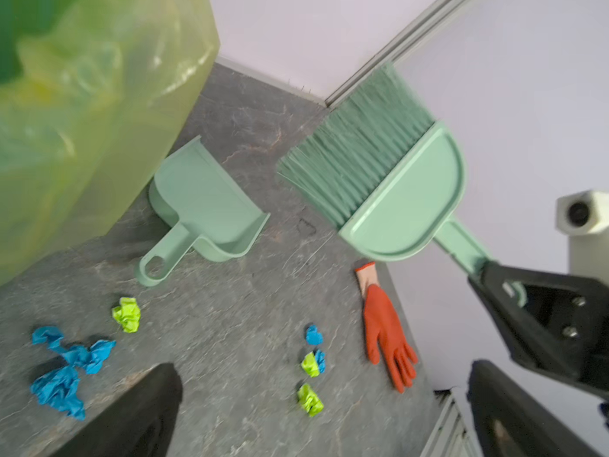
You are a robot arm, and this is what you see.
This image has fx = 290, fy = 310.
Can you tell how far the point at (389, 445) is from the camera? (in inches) 18.6 in.
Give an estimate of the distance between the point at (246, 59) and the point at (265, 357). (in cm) The distance is about 49.5 cm.
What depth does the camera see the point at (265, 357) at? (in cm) Looks like 37.5 cm.
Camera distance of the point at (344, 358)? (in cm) About 47.1 cm from the camera.
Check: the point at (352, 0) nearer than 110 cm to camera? yes
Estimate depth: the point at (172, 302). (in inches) Looks like 12.6 in.
